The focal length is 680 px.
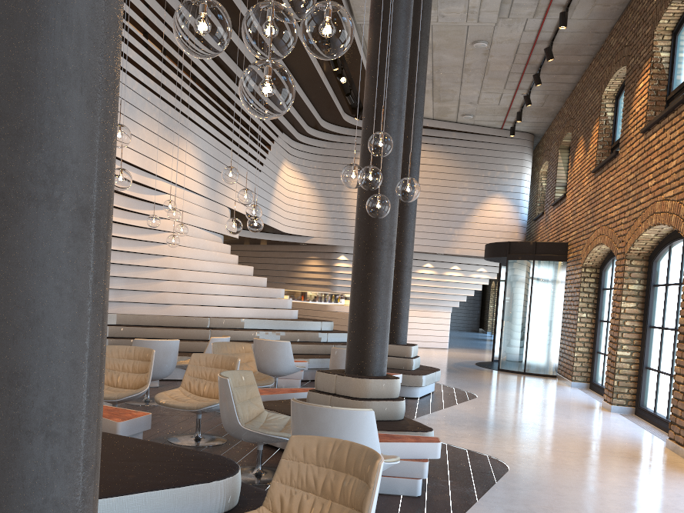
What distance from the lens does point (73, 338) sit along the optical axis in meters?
0.74

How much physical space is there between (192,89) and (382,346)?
21.3ft

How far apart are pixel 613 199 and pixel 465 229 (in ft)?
26.4

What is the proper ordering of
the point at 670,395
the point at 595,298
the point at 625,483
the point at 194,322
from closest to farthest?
the point at 625,483
the point at 670,395
the point at 194,322
the point at 595,298

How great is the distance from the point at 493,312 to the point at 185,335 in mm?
21897

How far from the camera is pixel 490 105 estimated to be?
16.7 meters

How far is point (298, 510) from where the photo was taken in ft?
9.45

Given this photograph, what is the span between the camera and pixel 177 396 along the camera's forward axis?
607 centimetres

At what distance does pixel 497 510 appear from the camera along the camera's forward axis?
4493 millimetres

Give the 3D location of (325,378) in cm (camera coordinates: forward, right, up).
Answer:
(589, -15, -107)

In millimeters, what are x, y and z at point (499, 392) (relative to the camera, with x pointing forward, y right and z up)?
(10784, 2550, -2195)

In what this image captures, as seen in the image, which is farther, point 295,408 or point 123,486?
point 295,408

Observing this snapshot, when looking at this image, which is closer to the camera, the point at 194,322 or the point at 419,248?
the point at 194,322

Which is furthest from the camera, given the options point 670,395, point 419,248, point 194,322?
point 419,248

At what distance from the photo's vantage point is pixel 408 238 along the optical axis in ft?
33.9

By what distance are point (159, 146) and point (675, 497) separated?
7640mm

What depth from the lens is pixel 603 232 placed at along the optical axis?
10991 mm

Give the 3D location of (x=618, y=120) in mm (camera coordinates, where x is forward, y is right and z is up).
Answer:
(11938, 4749, 2314)

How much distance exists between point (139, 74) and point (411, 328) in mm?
12513

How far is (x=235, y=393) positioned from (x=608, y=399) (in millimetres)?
6565

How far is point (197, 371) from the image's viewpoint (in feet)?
20.7

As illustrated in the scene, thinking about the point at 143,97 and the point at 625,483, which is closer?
the point at 625,483

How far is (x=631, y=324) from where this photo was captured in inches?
374
